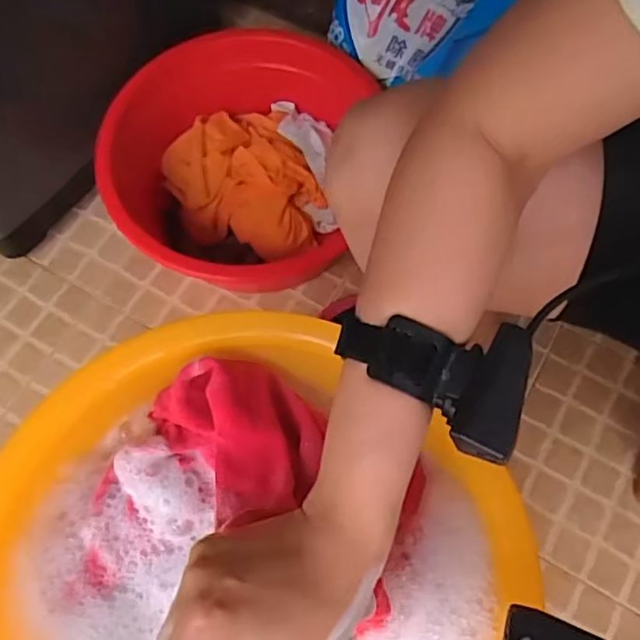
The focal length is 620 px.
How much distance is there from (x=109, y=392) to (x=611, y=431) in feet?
2.255

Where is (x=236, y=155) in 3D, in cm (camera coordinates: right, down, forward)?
(-12.5, -24.7, 93.0)

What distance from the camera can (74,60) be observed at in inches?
41.12

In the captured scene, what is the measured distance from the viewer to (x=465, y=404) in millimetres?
327

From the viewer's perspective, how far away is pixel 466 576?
0.435m

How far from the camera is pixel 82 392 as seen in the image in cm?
46.4

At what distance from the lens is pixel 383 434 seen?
0.311 meters

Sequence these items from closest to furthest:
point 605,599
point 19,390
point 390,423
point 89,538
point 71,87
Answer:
point 390,423, point 89,538, point 605,599, point 19,390, point 71,87

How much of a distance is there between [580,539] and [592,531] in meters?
0.019

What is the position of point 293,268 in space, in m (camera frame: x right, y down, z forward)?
(-0.034, -0.065, 0.784)

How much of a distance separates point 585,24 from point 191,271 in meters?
0.563

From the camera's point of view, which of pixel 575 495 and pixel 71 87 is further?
pixel 71 87

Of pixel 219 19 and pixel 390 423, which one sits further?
pixel 219 19

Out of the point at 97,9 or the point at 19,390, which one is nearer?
the point at 19,390

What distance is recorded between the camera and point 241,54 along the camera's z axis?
95.2 cm

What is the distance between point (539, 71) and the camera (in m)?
0.295

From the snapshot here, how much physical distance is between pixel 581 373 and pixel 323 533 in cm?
67.5

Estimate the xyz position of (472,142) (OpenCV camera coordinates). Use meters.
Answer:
(0.078, -0.090, 0.316)

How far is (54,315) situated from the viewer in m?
0.913

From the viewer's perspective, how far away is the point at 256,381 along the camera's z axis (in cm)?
48.4

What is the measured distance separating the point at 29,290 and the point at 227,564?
0.760 metres

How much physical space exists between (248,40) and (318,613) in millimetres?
857

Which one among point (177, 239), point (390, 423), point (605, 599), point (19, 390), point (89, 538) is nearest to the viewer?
point (390, 423)
